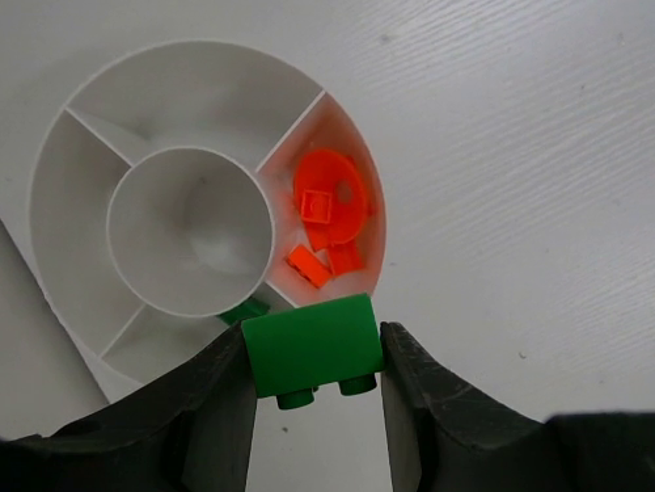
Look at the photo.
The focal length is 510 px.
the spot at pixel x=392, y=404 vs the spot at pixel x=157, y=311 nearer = the spot at pixel x=392, y=404
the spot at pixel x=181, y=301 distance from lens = 203 millimeters
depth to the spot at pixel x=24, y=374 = 316 millimeters
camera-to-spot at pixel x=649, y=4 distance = 288 millimeters
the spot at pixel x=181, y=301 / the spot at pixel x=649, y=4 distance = 297 millimeters
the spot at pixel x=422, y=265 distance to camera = 304 millimeters
